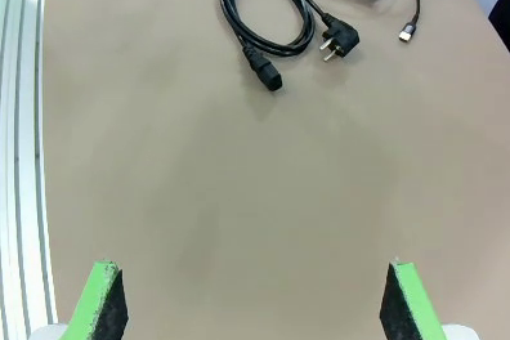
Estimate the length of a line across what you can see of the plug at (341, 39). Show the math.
Physical size ~ 4.1 cm
Endpoints: (322, 37), (358, 41)
Apparent size = sqrt((358 - 322)**2 + (41 - 37)**2) = 36 px
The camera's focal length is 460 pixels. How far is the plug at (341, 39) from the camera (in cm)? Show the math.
Depth = focal length * physical size / apparent size = 460 * 4.1 / 36 = 52.4 cm
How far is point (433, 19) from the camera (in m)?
0.569
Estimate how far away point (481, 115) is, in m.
0.502
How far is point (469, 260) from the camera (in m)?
0.417
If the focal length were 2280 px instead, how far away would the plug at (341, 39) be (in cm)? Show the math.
Depth = focal length * physical size / apparent size = 2280 * 4.1 / 36 = 259.7 cm
